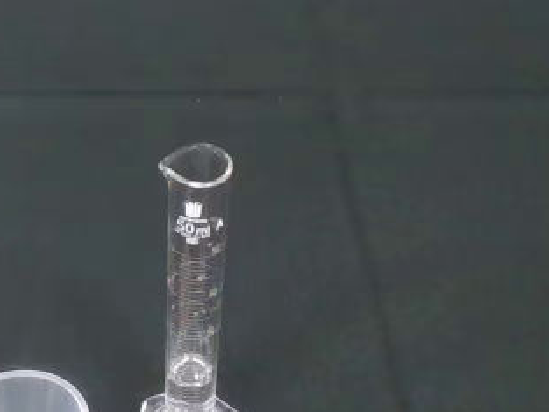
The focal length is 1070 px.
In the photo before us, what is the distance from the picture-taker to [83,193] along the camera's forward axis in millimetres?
709

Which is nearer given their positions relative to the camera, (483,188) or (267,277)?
(267,277)

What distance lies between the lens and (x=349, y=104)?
31.57 inches

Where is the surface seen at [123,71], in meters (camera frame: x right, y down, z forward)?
(-0.115, -0.103, 0.808)

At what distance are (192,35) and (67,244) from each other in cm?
24.6

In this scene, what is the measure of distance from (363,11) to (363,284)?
30.3cm

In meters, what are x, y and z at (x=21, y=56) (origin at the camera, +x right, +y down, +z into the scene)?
(-0.195, -0.115, 0.810)

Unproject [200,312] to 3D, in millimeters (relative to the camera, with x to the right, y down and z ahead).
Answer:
(-34, 50, 499)

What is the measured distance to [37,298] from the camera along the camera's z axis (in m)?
0.641

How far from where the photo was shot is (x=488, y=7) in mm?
909

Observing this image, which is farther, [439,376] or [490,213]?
[490,213]

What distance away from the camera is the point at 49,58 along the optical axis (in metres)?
0.811

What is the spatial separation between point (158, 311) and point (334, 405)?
117 millimetres

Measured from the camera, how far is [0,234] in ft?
2.216

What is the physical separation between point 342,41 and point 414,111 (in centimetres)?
9.7

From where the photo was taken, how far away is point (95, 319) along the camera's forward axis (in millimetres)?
633

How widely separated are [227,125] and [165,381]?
0.880ft

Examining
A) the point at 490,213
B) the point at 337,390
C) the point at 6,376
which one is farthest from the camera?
the point at 490,213

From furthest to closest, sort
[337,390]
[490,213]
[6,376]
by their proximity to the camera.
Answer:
[490,213] > [337,390] > [6,376]

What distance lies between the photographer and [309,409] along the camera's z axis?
1.982 feet

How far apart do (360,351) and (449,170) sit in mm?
177

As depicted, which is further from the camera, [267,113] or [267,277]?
[267,113]

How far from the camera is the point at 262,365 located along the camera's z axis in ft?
2.038
